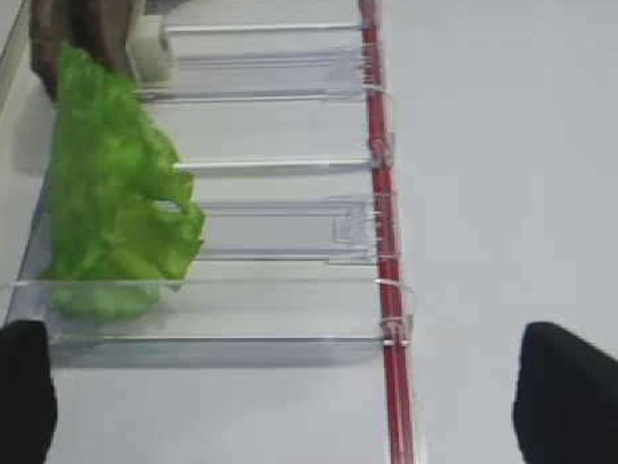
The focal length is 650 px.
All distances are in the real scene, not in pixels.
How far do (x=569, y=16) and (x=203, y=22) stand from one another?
0.779ft

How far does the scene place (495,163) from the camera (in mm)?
361

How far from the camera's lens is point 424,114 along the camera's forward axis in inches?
15.06

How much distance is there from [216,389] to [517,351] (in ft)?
0.450

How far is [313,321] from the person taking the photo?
31.1 cm

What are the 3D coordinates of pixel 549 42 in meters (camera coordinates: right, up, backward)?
(0.150, 0.119, -0.413)

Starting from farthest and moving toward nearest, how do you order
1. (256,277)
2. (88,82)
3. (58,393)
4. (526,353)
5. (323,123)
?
(323,123) → (256,277) → (58,393) → (88,82) → (526,353)

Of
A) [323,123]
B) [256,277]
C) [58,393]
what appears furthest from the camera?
[323,123]

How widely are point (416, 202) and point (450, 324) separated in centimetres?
7.1

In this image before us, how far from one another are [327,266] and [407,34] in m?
0.182

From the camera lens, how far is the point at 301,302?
0.317 meters

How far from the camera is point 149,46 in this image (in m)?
0.365

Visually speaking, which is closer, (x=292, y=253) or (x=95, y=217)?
(x=95, y=217)

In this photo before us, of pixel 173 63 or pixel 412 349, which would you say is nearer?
pixel 412 349

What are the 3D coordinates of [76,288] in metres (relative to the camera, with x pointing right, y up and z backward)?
(-0.107, -0.026, -0.299)

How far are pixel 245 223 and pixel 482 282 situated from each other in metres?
0.123

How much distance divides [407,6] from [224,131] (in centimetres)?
15.8

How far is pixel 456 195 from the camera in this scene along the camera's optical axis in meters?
0.350

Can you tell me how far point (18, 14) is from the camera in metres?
0.437

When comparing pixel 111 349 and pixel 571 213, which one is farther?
pixel 571 213

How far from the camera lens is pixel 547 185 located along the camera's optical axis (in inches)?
13.85

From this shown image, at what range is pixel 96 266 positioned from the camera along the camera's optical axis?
0.968ft

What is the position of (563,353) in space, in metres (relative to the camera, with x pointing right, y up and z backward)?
(0.040, -0.019, -0.105)
